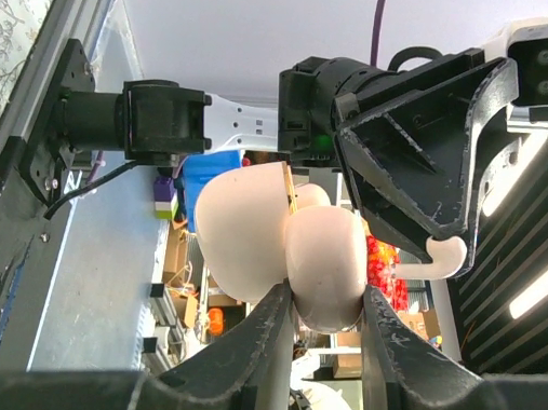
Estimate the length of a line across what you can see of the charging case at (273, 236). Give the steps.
Physical size ≈ 5.3 cm
Opposite edges: (196, 206), (366, 273)
Size in the image = sqrt((366 - 196)^2 + (273 - 206)^2) = 183 px
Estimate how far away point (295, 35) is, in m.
0.792
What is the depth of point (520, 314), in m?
3.514
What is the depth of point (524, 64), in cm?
27.1
